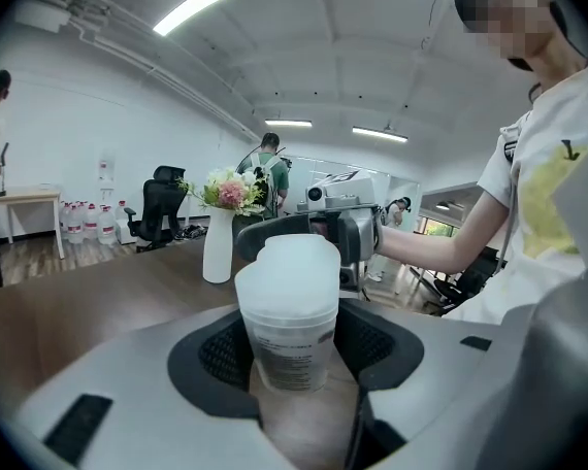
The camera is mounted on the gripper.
- Where along the depth axis is the point at <368, 87>, counting from the camera, in cm?
- Somewhere near 222 centimeters.
- Where along the depth axis is the point at <434, 192>, counting from the camera, in cm?
- Somewhere near 299 centimeters.
- Where along the depth axis is the point at <299, 188>, counting from the camera, in cm?
- Somewhere near 447 centimeters.
- Where along the depth axis is the point at <364, 91>, counting from the camera, in cm?
- Somewhere near 237 centimeters.
- Where along the depth axis is the point at <292, 194>, counting from the camera, in cm?
- Somewhere near 455 centimeters.
- Where along the depth axis is the point at <176, 198>, counting from the camera, in cm?
- Somewhere near 136 centimeters.
